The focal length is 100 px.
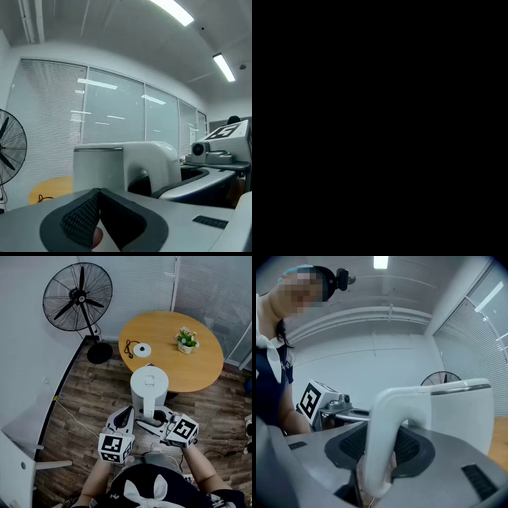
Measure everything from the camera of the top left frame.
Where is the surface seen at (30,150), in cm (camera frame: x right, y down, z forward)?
(-115.0, 28.4, 91.4)

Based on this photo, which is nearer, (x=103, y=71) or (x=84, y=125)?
(x=84, y=125)

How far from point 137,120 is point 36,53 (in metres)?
1.953

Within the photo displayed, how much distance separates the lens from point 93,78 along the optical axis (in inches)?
60.81

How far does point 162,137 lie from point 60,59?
2.250m

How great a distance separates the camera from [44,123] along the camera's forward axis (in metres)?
1.071

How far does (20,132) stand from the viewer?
768 millimetres

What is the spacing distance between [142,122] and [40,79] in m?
1.763

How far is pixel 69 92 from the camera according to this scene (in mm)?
1307

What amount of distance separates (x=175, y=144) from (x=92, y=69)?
2.230 metres

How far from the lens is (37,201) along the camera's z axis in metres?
0.393

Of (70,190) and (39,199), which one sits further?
(70,190)

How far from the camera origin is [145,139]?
6.150 ft

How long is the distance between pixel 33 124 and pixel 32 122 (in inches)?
1.07

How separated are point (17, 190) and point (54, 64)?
6.136 feet

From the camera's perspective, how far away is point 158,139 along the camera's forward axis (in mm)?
2059

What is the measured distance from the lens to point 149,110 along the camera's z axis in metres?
2.046

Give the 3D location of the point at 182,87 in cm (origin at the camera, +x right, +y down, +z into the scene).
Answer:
(159.9, -108.5, 291.4)

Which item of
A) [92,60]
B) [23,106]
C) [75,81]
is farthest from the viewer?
[92,60]

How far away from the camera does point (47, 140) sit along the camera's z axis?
41.69 inches

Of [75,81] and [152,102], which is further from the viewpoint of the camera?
[152,102]

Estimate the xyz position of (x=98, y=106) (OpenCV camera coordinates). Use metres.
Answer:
(-0.394, -0.299, 1.509)

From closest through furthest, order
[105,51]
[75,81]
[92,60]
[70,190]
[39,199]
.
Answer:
[39,199]
[70,190]
[75,81]
[92,60]
[105,51]
